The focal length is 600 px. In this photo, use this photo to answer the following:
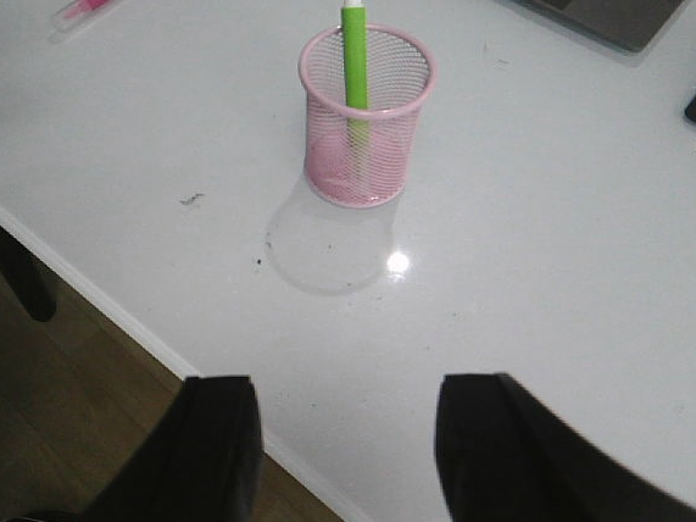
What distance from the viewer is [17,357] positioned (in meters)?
1.132

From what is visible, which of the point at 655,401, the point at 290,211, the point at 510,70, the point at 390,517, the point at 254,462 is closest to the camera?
the point at 254,462

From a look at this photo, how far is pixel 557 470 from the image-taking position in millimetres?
83

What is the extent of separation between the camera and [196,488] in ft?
0.272

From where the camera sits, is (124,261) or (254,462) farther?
(124,261)

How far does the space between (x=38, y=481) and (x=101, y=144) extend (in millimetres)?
795

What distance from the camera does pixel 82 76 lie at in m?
0.507

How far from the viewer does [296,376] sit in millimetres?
376

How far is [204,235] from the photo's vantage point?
0.428m

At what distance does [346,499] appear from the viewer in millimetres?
340

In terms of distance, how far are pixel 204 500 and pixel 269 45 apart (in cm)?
52.1

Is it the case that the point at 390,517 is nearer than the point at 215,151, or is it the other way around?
the point at 390,517

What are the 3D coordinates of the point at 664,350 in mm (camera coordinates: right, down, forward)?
(209, 59, 405)

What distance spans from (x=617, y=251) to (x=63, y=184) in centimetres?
41.1

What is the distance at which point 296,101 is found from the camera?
509 millimetres

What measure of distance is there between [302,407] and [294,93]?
27.7cm

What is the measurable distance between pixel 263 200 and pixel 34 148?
0.600 ft

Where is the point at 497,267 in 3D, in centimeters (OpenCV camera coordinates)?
(10.7, 0.5, 43.2)

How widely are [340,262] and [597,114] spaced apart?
0.275 meters

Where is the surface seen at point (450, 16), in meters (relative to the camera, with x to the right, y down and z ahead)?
(0.099, -0.237, 0.588)

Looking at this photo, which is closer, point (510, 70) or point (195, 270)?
point (195, 270)

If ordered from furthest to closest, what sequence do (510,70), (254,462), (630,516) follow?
1. (510,70)
2. (254,462)
3. (630,516)

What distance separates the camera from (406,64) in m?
0.417
